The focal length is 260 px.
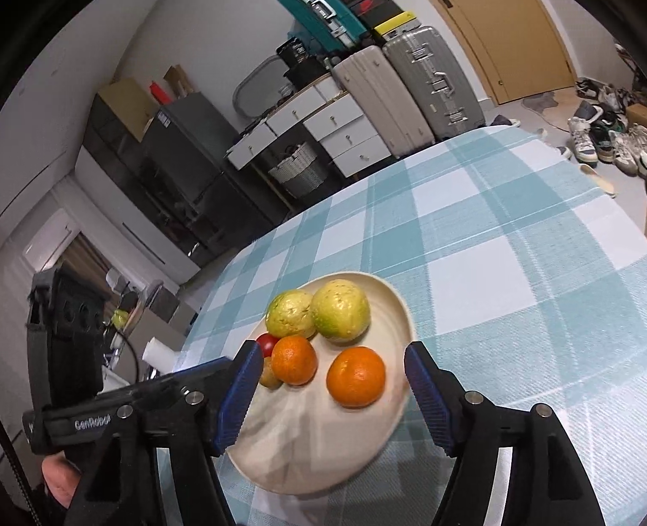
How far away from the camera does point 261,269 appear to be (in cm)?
48.1

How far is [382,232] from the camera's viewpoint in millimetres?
314

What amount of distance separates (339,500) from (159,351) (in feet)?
2.16

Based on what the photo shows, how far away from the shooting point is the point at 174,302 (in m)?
1.62

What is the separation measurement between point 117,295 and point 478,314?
4.83 metres

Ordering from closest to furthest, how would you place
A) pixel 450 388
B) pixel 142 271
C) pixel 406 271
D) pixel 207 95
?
pixel 450 388
pixel 406 271
pixel 207 95
pixel 142 271

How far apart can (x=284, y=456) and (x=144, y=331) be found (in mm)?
1264

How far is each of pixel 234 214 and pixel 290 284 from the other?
1.97 meters

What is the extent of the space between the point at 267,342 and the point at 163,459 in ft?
1.01

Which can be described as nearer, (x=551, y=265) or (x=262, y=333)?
(x=551, y=265)

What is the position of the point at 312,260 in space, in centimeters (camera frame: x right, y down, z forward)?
(-1.6, -0.4, 37.5)

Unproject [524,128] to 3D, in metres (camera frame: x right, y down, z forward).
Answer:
(1.192, -0.852, 1.046)

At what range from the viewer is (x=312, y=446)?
0.537ft

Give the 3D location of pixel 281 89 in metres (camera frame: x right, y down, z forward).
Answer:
(-0.330, -1.338, 1.650)

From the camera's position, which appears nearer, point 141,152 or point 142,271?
point 141,152

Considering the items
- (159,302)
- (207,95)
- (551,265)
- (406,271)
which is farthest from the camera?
(207,95)

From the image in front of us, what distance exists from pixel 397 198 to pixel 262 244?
343 mm

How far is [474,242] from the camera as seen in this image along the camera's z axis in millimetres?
208

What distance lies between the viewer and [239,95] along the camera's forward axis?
1.80 meters

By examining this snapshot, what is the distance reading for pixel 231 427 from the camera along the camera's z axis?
0.232 feet

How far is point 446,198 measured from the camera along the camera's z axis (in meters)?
0.28

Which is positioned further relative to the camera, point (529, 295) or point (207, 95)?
point (207, 95)

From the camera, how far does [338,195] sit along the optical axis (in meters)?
0.49
